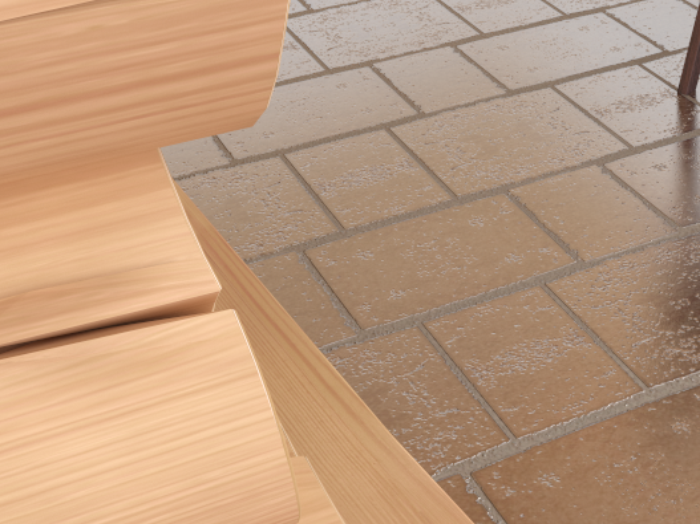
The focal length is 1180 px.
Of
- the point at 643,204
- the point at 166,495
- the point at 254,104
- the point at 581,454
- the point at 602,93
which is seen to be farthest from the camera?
the point at 602,93

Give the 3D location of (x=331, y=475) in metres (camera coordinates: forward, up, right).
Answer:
(1.86, -0.34, -0.03)

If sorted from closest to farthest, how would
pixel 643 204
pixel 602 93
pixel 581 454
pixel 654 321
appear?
pixel 581 454 → pixel 654 321 → pixel 643 204 → pixel 602 93

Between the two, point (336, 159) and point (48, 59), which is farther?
point (336, 159)

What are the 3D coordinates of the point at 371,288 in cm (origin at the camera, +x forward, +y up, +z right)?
(260, -6, 5)

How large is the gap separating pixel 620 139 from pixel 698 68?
37 cm

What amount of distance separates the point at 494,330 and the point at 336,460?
2.21 feet

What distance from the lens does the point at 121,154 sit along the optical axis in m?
0.68

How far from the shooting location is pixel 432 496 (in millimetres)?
1799

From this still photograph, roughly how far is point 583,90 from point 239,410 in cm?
276

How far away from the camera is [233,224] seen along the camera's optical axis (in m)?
2.85

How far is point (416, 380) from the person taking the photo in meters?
2.33

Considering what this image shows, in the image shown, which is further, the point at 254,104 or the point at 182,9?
the point at 254,104

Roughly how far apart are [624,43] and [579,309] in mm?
1373

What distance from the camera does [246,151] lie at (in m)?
3.14

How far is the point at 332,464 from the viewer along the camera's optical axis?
1.87 m

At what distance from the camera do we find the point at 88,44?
550 mm

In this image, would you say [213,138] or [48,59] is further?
[213,138]

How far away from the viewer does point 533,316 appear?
8.13ft

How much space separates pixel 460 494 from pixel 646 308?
673 millimetres

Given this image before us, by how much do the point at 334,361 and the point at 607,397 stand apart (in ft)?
1.83

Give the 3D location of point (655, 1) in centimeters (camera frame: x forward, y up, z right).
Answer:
(381, 85, 100)

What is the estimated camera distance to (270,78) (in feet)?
2.07
